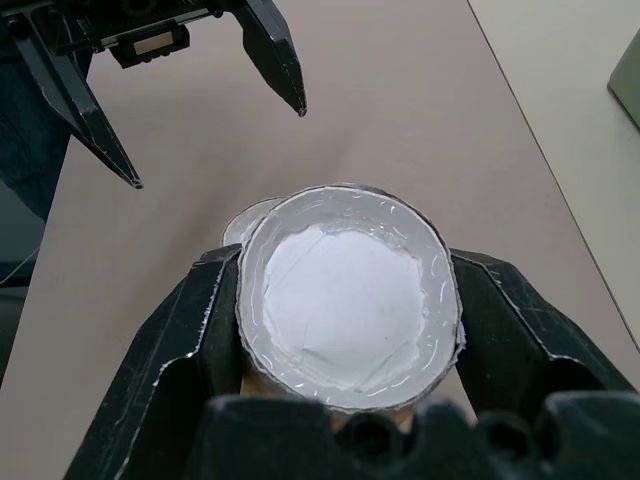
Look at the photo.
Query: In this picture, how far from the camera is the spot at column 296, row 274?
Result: 89 mm
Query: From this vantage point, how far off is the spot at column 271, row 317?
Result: 82 mm
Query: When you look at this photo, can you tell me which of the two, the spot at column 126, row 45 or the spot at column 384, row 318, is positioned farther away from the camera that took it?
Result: The spot at column 126, row 45
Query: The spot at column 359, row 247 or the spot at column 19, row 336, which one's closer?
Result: The spot at column 359, row 247
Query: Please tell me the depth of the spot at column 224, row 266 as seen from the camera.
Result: 83 mm
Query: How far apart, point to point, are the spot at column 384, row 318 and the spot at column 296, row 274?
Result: 22 mm
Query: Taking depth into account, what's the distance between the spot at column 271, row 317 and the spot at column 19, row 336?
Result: 239 mm
